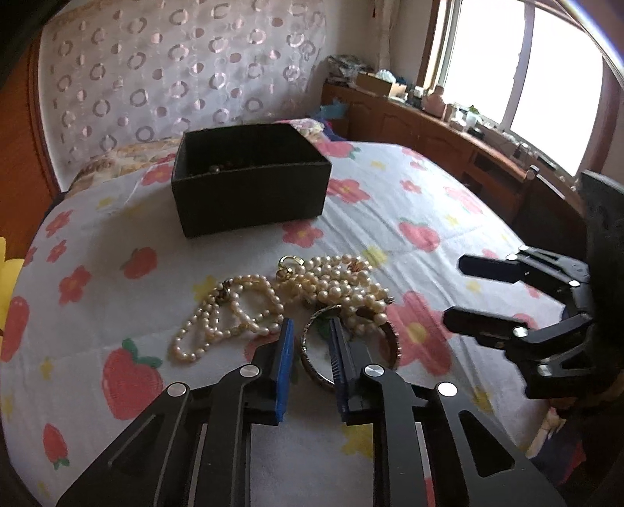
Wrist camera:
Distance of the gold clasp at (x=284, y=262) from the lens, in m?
Approximately 0.176 meters.
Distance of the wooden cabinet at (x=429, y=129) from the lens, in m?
Approximately 1.141 meters.
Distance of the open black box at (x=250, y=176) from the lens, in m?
Approximately 0.164 meters.
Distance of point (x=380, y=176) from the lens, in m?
Approximately 0.309 meters.
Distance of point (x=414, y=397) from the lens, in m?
Approximately 0.066 meters.
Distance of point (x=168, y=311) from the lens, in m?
Approximately 0.140 meters.
